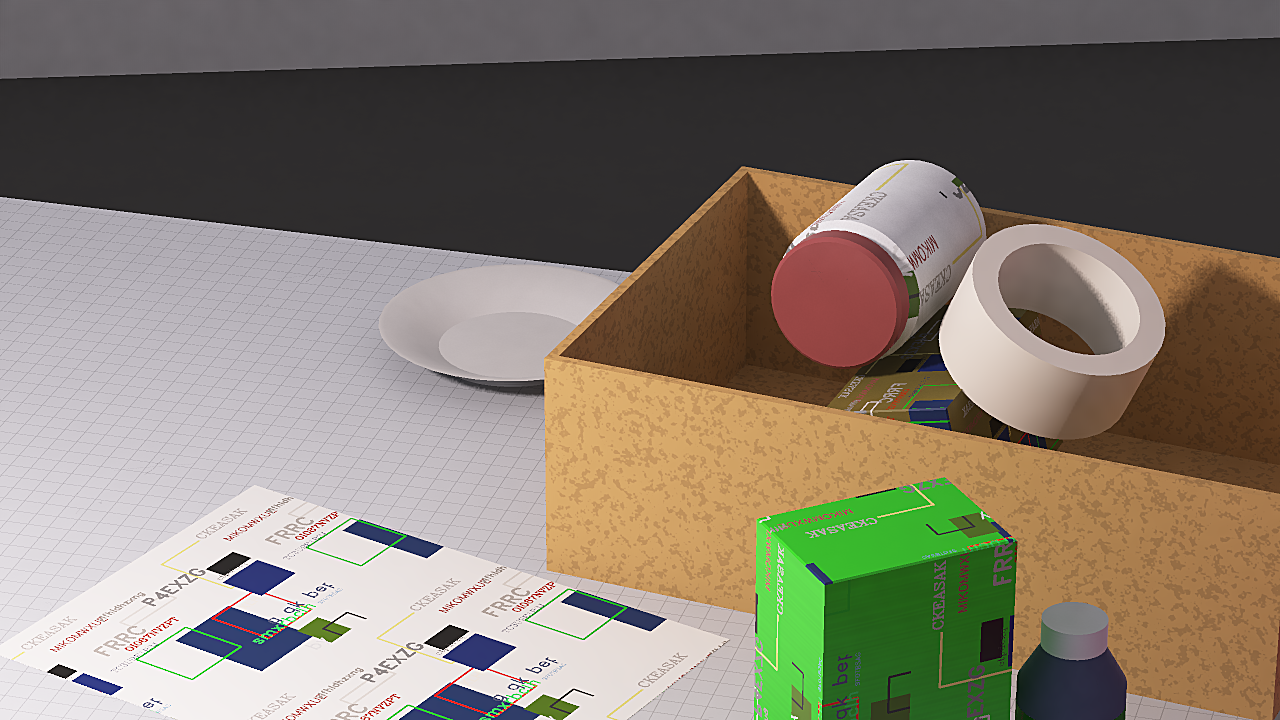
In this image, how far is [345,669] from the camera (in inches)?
81.80

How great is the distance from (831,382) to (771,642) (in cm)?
48.0

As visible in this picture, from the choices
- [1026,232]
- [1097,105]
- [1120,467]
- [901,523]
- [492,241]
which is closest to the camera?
[901,523]

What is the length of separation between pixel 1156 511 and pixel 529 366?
0.476m

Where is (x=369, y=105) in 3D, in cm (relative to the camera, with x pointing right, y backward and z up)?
(-29.0, -457.1, 27.3)

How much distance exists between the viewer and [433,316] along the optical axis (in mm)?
2415

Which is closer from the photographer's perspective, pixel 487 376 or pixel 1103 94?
pixel 487 376

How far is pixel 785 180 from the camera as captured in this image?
2.315 m

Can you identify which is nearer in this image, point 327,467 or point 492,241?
point 327,467

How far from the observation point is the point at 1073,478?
2.021 meters

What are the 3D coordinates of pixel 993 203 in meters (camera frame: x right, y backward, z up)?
(0.360, -4.339, 0.159)

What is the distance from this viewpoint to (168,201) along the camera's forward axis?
14.253 feet

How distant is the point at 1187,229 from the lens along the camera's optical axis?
14.046 ft

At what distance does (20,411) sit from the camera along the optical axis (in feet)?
7.640

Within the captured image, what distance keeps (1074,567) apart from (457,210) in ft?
7.646

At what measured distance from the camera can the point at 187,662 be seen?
6.837 feet

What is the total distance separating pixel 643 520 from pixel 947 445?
175mm
